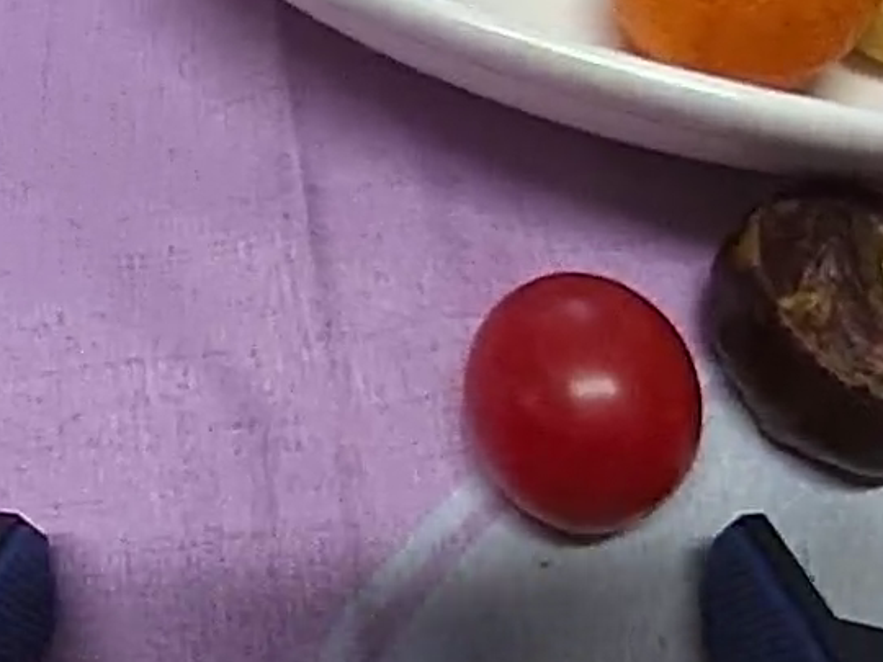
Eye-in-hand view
How should the red tomato at pixel <576, 380> be displaced, using the camera's left/right, up/down and forward/back directions, so that it sits where the dark brown fruit at pixel <849, 313> is? Give it in m. Count right and up and forward as positive. Answer in JSON. -> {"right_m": 0.04, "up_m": 0.01, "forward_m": 0.01}
Considering the gripper fingers open to 0.06 m, is the red tomato at pixel <576, 380> too wide to fit between them? Answer in JSON. -> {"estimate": false}
